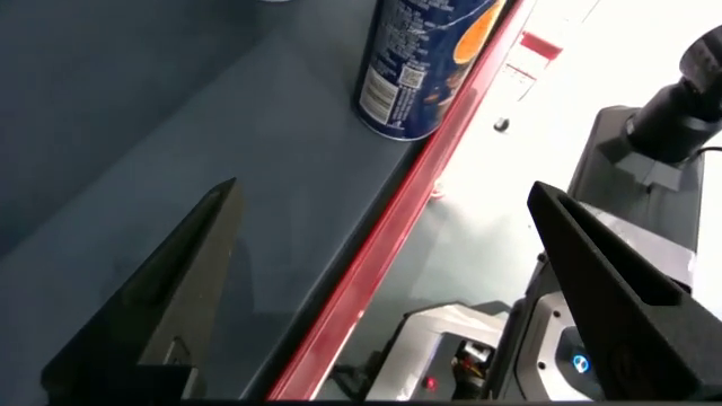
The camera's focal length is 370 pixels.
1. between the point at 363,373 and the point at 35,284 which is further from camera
The point at 363,373
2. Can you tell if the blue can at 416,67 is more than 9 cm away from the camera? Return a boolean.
True
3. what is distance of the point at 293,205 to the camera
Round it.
22 cm
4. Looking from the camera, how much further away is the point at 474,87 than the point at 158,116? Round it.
6 cm
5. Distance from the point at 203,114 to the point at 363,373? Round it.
93 cm
